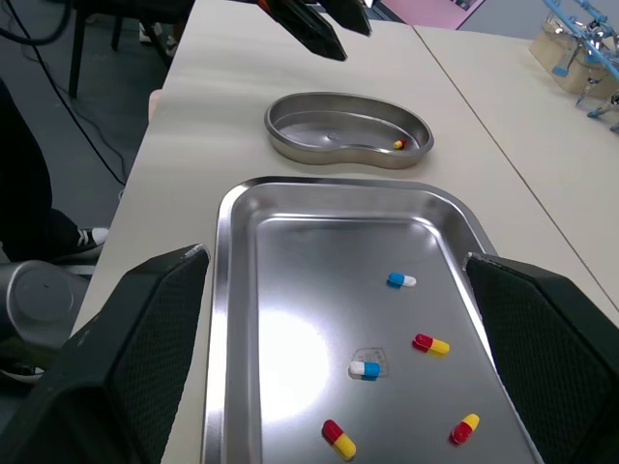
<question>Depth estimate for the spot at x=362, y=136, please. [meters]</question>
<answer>Looks like 0.418m.</answer>
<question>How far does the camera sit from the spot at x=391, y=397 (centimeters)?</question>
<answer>Roughly 22.5cm.</answer>
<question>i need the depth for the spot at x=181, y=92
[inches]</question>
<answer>About 17.0in from the camera.</answer>
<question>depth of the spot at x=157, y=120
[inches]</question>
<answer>Depth: 15.3in.</answer>
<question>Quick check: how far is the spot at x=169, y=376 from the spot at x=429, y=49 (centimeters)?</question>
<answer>Straight line: 70.3cm.</answer>
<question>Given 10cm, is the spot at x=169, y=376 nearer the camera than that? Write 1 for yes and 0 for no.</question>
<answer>1</answer>
